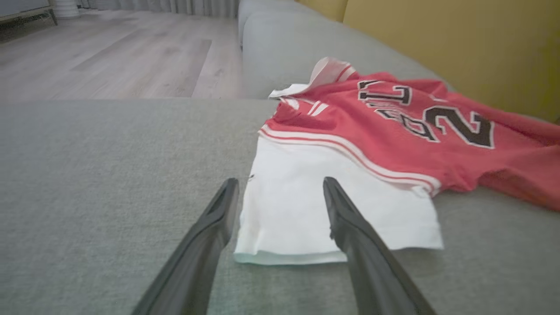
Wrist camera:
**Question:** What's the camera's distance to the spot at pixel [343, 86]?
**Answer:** about 0.295 metres

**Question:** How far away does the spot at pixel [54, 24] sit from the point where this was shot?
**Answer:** about 1.871 metres

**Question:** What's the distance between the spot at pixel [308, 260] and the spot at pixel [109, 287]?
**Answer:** about 0.103 metres

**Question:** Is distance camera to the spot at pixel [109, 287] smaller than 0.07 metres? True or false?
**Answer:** false

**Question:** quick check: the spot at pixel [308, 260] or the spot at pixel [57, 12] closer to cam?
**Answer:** the spot at pixel [308, 260]

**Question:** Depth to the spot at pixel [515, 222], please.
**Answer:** about 0.157 metres

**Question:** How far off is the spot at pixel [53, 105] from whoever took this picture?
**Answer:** about 0.243 metres

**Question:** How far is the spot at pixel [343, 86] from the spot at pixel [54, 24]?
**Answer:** about 2.998 metres

